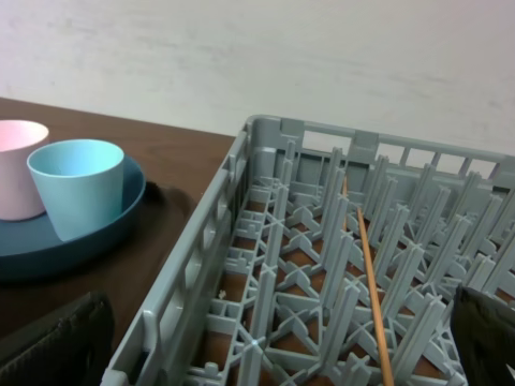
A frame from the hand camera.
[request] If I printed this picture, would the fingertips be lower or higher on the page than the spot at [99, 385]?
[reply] higher
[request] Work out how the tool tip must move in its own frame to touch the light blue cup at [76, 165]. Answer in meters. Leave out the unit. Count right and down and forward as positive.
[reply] (-0.194, 0.045, 0.243)
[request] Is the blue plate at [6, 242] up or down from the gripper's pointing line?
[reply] down
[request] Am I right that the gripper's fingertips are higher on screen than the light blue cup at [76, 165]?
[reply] no
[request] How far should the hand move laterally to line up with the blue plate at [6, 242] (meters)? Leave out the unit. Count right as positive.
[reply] -0.252
